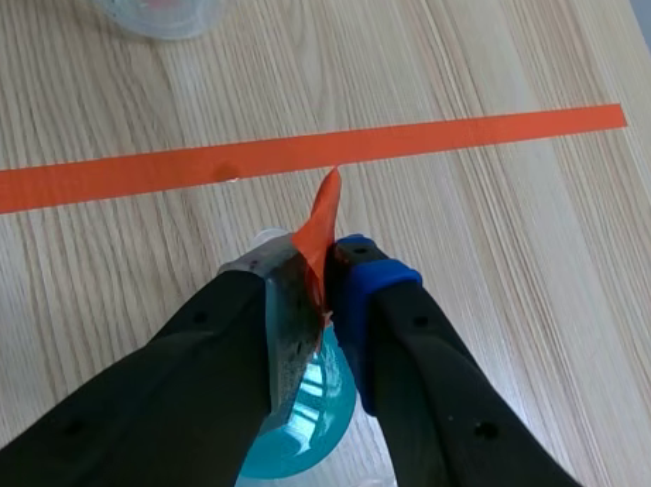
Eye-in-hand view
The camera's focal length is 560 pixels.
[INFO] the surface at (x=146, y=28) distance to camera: 11.1 in
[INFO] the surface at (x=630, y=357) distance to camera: 13.8 in
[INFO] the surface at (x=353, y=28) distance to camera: 13.5 in
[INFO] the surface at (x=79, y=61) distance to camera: 11.0 in
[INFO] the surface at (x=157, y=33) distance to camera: 11.2 in
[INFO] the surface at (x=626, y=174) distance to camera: 15.5 in
